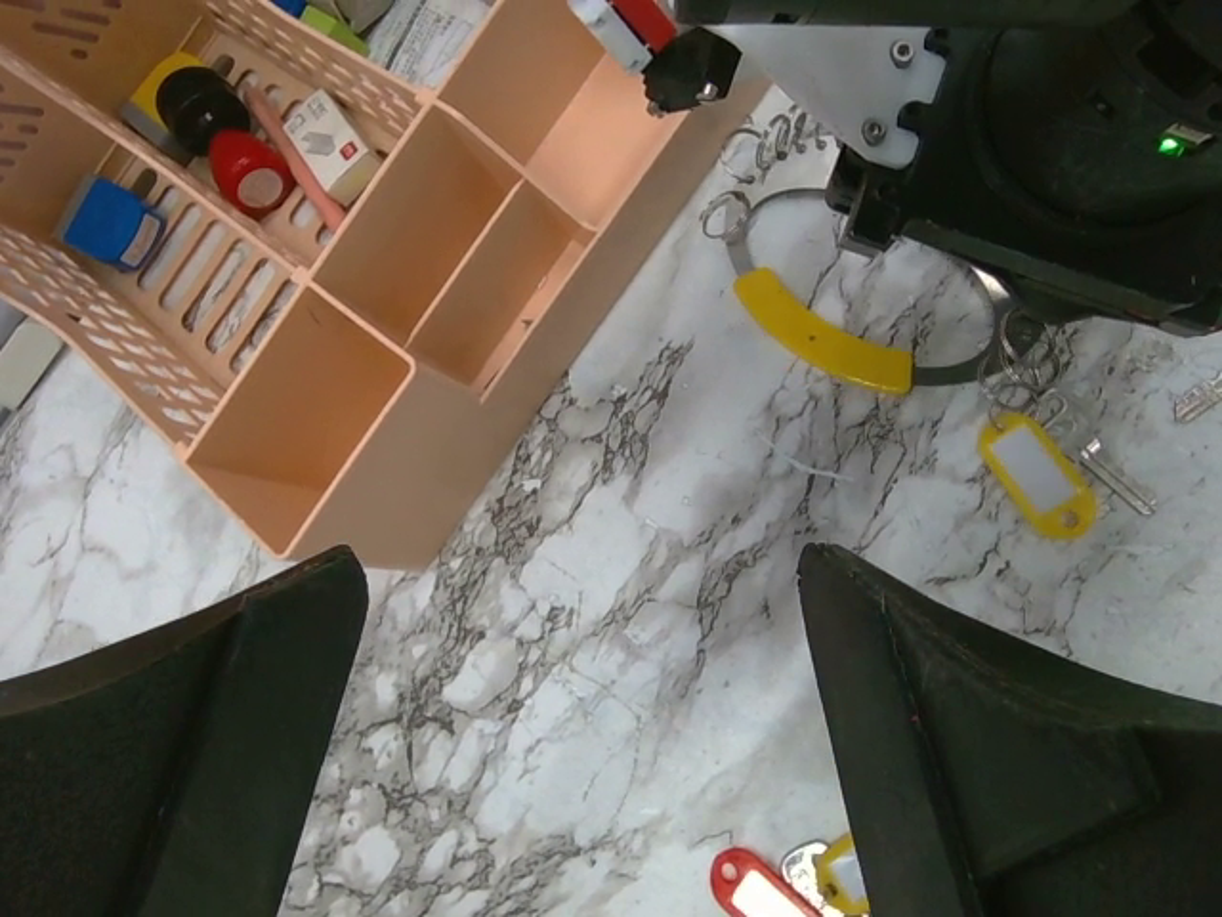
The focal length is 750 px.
> Width of the yellow tag at (1020, 453) please.
23mm
> What's the biggest dimension of the yellow tag at (1020, 453)?
48mm
> What is the distance between the yellow grip at (867, 363) and the yellow tag at (1020, 453), measured point to point?
63mm
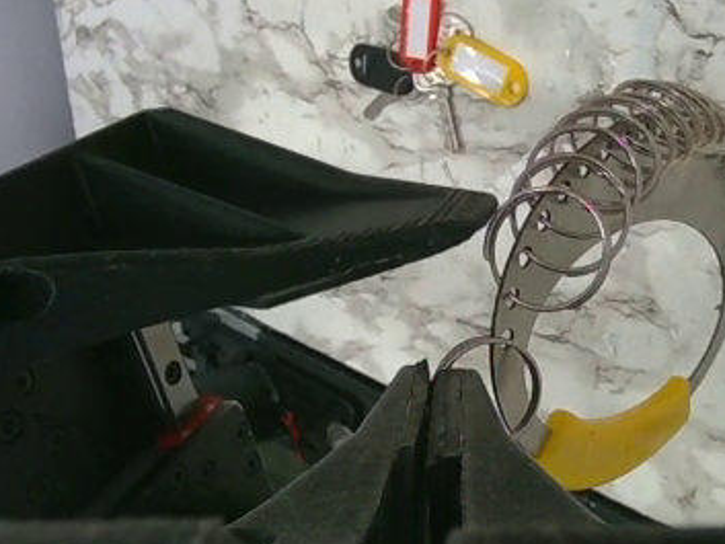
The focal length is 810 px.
> What is the distance between the yellow grip at (586, 452) and the yellow tag at (473, 62), measured point to point?
239mm
